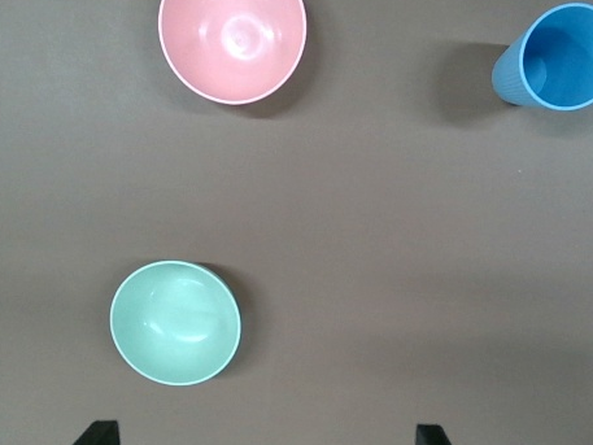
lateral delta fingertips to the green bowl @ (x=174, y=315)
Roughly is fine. Left: 5 inches.
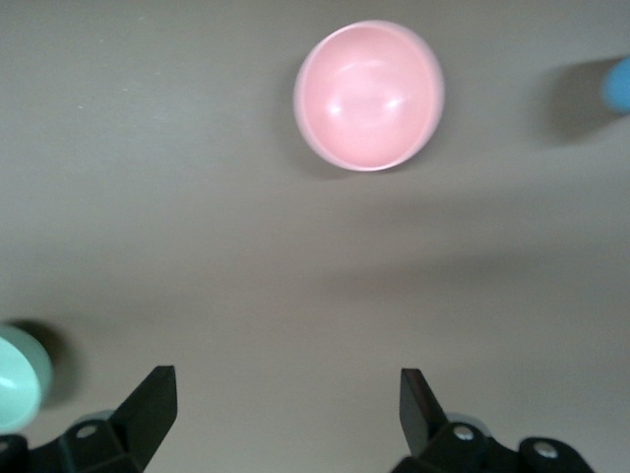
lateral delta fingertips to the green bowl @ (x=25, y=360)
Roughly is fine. Left: 13 inches.
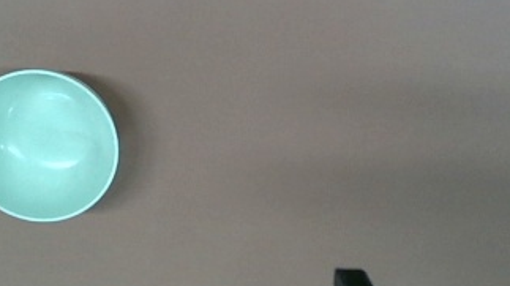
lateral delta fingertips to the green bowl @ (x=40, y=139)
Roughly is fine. Left: 5 inches.
